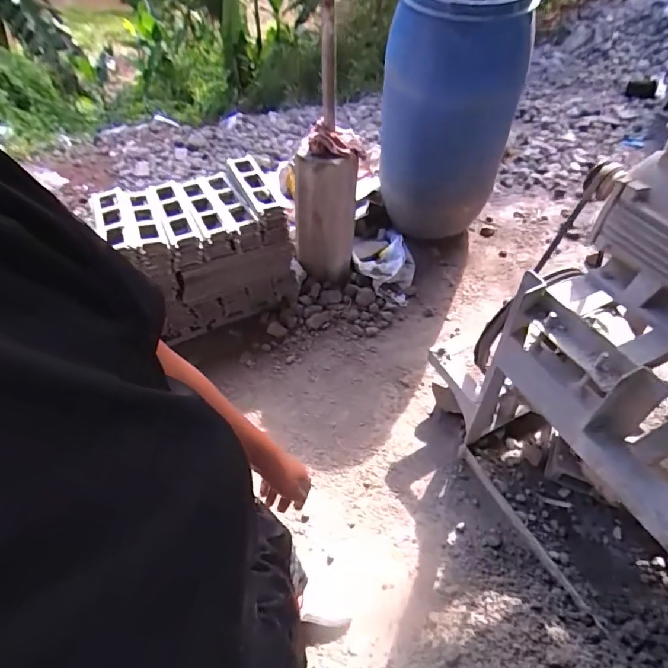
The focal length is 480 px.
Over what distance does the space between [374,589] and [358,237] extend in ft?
5.01

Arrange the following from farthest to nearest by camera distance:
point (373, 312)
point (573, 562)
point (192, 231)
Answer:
point (373, 312) > point (192, 231) > point (573, 562)

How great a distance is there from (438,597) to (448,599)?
2.6 centimetres

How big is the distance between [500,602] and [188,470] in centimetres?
121.8

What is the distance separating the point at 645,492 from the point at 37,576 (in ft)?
3.30

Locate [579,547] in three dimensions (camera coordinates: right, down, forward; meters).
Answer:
(0.689, 0.600, 1.336)

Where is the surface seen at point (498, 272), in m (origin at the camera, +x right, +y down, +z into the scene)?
(0.720, -0.268, 2.080)

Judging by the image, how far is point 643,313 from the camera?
90.8cm

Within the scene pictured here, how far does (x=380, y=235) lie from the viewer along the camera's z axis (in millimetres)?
2203

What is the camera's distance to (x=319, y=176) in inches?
61.86

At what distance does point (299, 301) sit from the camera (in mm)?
1905

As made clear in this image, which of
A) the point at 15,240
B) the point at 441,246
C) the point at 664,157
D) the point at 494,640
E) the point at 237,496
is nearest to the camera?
the point at 15,240

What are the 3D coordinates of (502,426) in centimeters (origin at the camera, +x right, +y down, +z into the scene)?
(53.6, 29.4, 151.4)

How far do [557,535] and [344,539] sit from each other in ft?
1.95

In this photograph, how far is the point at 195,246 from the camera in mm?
1478

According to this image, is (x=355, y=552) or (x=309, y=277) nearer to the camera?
(x=355, y=552)

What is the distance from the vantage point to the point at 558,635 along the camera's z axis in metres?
1.13

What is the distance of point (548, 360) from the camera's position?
3.321 feet

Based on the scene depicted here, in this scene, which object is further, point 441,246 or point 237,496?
point 441,246

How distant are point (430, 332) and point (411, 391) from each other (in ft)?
0.87

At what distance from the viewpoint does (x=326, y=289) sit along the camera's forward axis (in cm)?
195.2

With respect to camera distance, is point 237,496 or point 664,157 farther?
point 664,157

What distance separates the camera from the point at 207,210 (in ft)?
5.29
